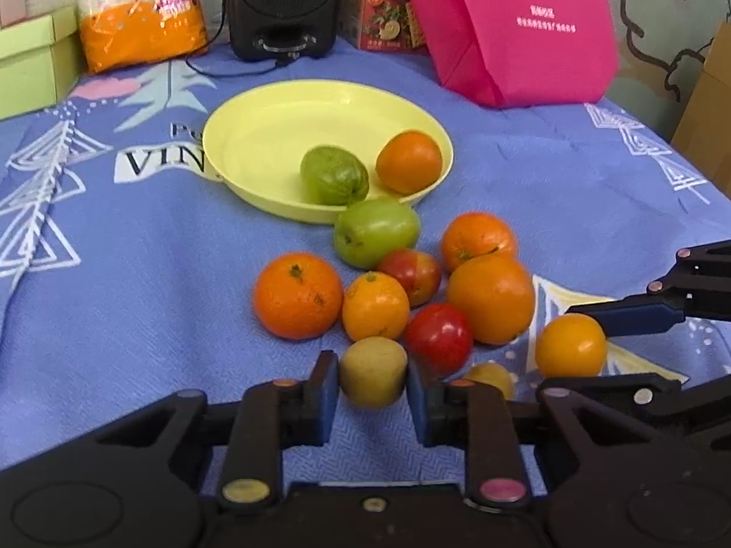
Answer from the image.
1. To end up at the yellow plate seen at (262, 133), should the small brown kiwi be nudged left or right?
left
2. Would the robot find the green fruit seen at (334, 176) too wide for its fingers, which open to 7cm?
no
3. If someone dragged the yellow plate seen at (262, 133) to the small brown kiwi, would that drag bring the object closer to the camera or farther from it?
closer
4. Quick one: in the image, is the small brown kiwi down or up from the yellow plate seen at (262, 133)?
down
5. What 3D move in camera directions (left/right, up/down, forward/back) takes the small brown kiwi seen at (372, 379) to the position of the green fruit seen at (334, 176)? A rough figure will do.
2cm to the left / 9cm up / 11cm forward
